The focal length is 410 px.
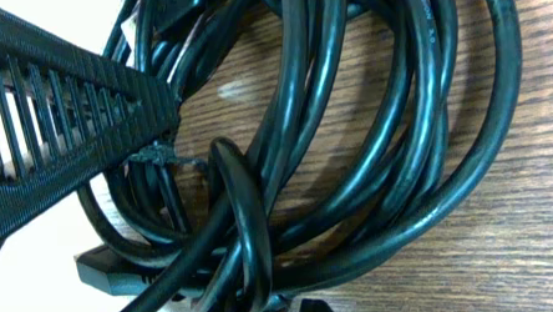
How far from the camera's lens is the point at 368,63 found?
0.400 feet

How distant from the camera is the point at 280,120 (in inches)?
3.88

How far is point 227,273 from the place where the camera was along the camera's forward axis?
10.2 centimetres

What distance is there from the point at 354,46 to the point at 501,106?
4.8cm

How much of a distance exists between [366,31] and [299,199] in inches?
2.16

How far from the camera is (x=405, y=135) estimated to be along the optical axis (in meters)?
0.103

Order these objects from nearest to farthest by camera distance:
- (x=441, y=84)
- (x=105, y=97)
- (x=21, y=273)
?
(x=441, y=84) → (x=105, y=97) → (x=21, y=273)

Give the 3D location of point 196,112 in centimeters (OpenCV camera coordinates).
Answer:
(-3.0, -1.6, 15.3)

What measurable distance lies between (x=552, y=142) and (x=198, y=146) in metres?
0.108

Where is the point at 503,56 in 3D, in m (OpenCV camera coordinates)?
(0.053, -0.023, 0.095)

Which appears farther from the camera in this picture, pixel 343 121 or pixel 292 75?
pixel 343 121

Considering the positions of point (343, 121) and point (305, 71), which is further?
point (343, 121)

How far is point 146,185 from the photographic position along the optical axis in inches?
5.58

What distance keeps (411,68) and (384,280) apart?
2.21 inches

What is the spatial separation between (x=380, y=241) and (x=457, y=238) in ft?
0.066

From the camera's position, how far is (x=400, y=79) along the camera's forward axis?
0.336 ft

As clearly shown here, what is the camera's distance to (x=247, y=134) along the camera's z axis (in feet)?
0.456

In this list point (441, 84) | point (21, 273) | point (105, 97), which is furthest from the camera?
point (21, 273)

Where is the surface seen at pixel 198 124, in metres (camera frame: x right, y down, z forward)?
(-0.029, -0.012, 0.151)

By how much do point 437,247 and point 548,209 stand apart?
1.04 inches

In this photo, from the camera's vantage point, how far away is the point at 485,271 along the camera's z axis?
0.097 meters

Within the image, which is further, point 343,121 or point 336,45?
point 343,121

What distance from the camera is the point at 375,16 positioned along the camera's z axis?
0.405 ft
